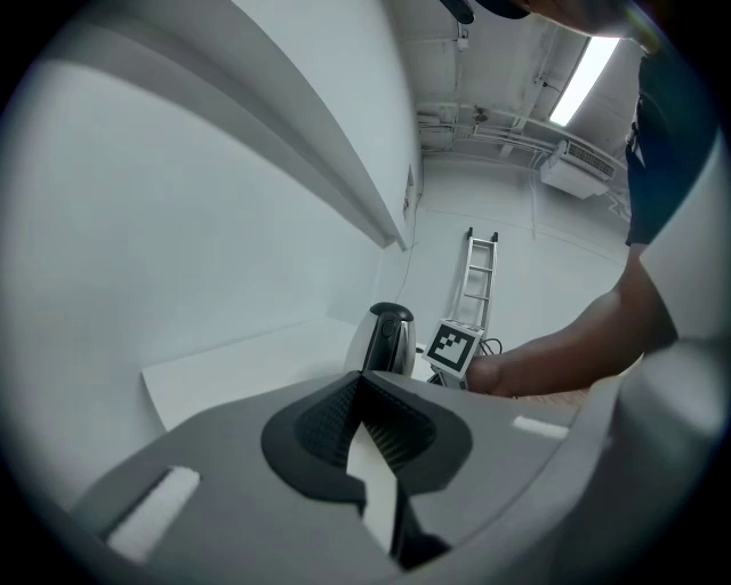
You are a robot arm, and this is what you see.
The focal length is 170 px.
What is the distance between the camera and the spot at 340,234? Tell me briefly. About 33.4 in.
Any idea how far the spot at 340,197 is from the spot at 450,338? Tell me briefly. Around 30.6 in, point to point.
Could you work out the distance between the spot at 460,355 and the spot at 369,137? Tell me briefly. 31.1 in or so.
Let me know the depth of the spot at 423,296. Tell me briefly. Somewhere near 85.1 in.
Seen from the camera, which is farther off, the spot at 340,197 or the spot at 486,157? Tell me briefly. I'd go with the spot at 486,157.
The spot at 369,137 nearer to the lens than the spot at 450,338? no
So how far away from us is the spot at 460,355 in this picture? Tell me briefly. I'd estimate 7.9 in.
